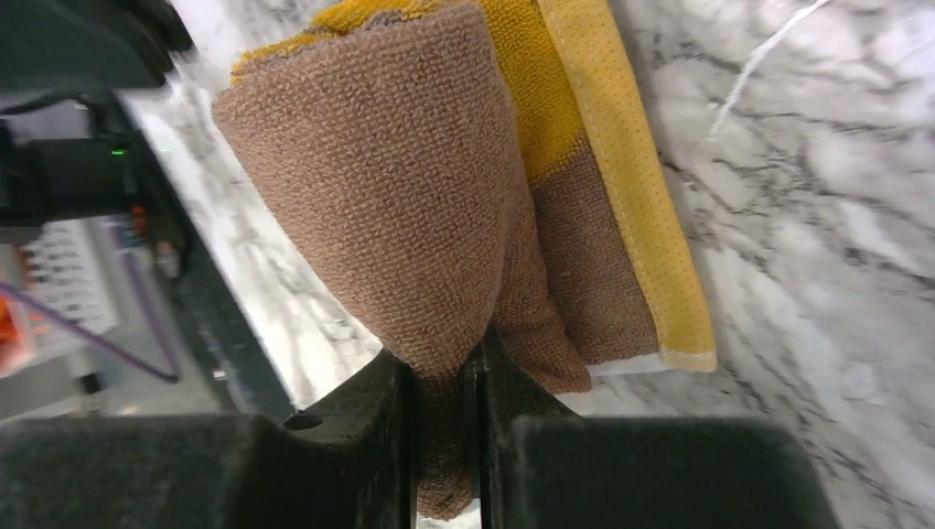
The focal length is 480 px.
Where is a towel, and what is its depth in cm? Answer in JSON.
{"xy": [449, 160], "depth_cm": 9.2}
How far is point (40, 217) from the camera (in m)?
0.342
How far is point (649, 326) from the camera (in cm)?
13.5
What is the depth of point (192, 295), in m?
0.386
